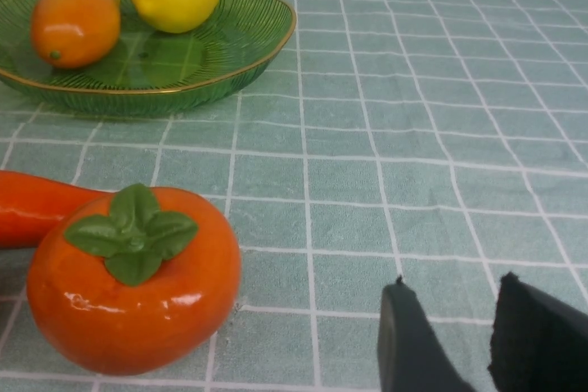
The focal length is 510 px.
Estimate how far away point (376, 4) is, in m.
0.53
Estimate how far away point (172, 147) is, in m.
0.34
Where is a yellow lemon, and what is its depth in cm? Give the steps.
Location: (175, 8)
Endpoints: (136, 10), (213, 10)
Apparent size = 213 - 136 = 77 px
Actual size ≈ 6.7 cm
Depth = focal length · actual size / apparent size = 510 · 6.7 / 77 = 44.4 cm
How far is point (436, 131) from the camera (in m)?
0.37
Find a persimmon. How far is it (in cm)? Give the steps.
Location: (135, 275)
Endpoints: (39, 328), (233, 231)
Apparent size = √((233 - 39)² + (328 - 231)²) = 217 px
Actual size ≈ 8.8 cm
Depth = focal length · actual size / apparent size = 510 · 8.8 / 217 = 20.7 cm
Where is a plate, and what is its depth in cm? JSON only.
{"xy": [164, 73], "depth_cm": 41.3}
